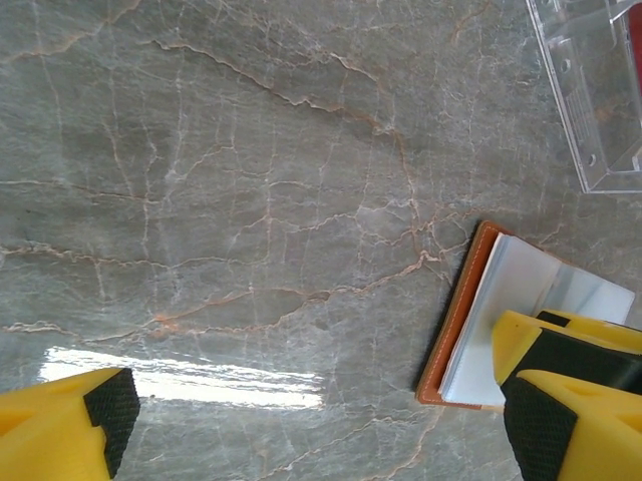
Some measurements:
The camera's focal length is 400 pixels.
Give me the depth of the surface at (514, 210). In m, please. Estimated at 0.221 m.
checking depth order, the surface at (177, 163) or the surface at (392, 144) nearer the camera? It's the surface at (177, 163).
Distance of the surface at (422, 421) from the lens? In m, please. 0.224 m, roughly.
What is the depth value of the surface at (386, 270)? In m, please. I'd say 0.191 m.
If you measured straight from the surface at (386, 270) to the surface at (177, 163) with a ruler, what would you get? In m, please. I get 0.106 m.
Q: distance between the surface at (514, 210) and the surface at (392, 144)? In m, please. The distance is about 0.092 m.
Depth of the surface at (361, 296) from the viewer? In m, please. It's roughly 0.188 m from the lens.
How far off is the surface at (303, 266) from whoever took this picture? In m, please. The camera is 0.171 m from the surface at (303, 266).
